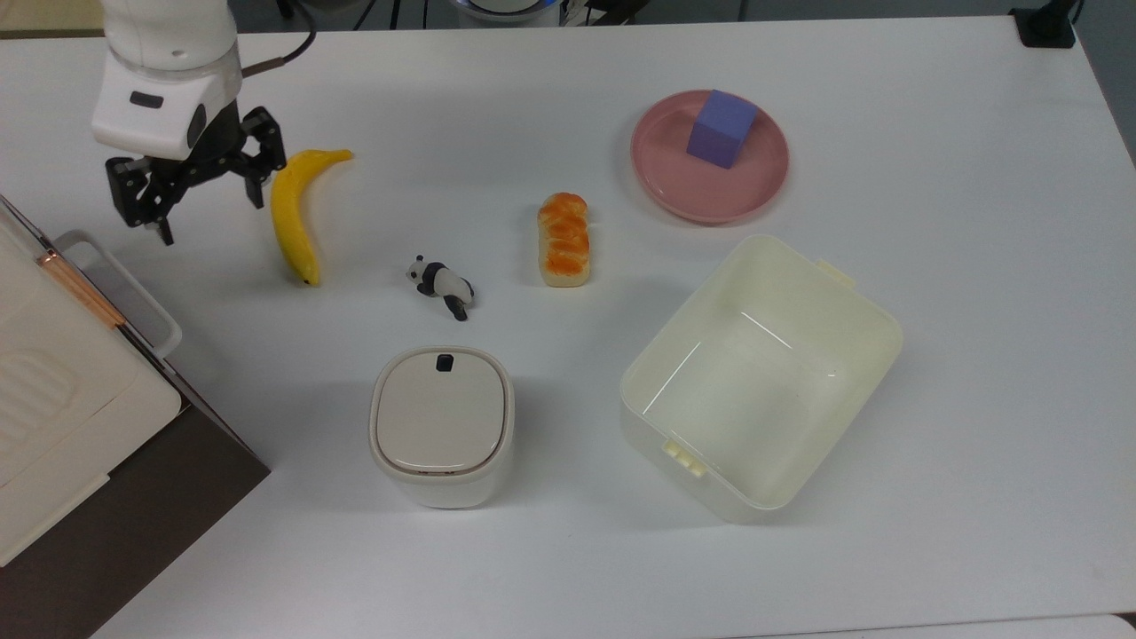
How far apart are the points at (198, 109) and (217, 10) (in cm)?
7.0
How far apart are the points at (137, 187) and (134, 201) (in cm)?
1.4
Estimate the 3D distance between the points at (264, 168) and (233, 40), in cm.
17.5
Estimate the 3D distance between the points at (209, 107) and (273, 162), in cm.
15.2
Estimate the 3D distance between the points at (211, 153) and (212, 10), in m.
0.135
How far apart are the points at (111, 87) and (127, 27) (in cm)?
4.5
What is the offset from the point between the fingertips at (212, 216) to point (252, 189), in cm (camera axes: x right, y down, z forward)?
3.5, -2.7, 0.6
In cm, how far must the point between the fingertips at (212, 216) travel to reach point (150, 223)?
6.0
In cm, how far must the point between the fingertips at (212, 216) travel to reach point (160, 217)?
6.6
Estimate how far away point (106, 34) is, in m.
0.547
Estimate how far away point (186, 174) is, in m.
0.662
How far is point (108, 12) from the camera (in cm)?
52.7
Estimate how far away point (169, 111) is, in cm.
55.3
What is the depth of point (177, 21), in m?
0.524
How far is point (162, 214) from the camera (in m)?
0.689
